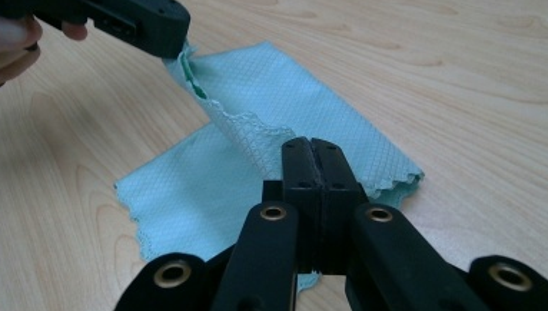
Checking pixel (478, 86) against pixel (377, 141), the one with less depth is pixel (377, 141).
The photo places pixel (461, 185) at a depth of 15.5 centimetres.
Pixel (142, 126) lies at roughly 23.4 centimetres from the camera.
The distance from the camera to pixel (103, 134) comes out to 23.8 centimetres.
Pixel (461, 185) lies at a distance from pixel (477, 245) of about 3.1 centimetres.
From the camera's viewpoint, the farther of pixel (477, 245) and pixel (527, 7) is pixel (527, 7).
